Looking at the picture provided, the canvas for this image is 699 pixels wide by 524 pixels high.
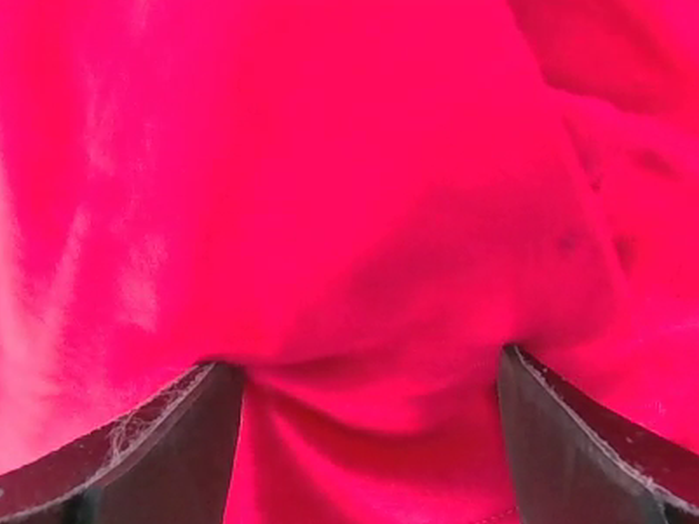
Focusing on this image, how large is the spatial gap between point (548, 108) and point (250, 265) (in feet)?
0.217

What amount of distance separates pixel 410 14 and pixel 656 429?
9.9 cm

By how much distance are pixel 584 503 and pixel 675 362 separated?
62 millimetres

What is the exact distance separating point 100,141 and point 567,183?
9.5 centimetres

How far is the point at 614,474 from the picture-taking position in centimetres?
7.9

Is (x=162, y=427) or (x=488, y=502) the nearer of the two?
(x=162, y=427)

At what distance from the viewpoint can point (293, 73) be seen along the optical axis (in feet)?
0.426

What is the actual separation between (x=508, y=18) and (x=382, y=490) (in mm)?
103

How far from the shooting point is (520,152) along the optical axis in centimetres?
13.0

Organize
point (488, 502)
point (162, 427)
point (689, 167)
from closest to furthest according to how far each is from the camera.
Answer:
point (162, 427)
point (689, 167)
point (488, 502)

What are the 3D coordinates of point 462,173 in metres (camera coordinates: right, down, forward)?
(0.022, -0.017, 0.132)

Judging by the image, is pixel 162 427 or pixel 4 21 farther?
pixel 4 21

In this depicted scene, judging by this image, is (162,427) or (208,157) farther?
(208,157)

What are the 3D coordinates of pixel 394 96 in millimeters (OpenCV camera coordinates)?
(9, -32, 130)

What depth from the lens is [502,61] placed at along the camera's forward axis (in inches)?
4.96

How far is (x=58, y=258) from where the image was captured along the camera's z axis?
152 millimetres

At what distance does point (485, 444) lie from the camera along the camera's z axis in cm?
14.9

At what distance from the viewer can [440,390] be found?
0.145 meters

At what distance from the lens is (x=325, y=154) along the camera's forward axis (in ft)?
0.440

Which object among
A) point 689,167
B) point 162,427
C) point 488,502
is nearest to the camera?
point 162,427

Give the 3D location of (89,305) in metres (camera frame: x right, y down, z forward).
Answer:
(-0.057, 0.010, 0.153)

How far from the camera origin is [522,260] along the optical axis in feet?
0.442
